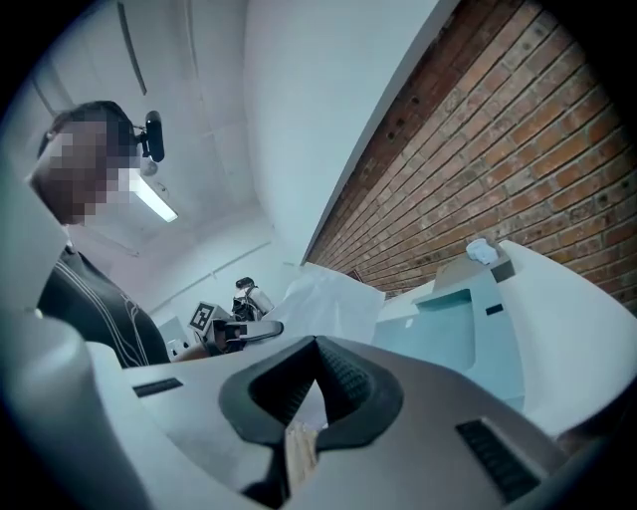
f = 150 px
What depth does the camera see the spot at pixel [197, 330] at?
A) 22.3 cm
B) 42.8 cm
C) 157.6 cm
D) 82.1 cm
A
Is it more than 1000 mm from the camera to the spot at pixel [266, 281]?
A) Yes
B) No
A
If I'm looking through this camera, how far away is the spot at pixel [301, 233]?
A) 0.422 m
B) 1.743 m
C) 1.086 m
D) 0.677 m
B
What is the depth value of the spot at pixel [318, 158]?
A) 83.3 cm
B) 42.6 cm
A
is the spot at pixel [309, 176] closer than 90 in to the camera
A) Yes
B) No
A
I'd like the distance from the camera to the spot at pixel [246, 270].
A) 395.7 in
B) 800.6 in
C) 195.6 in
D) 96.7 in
D
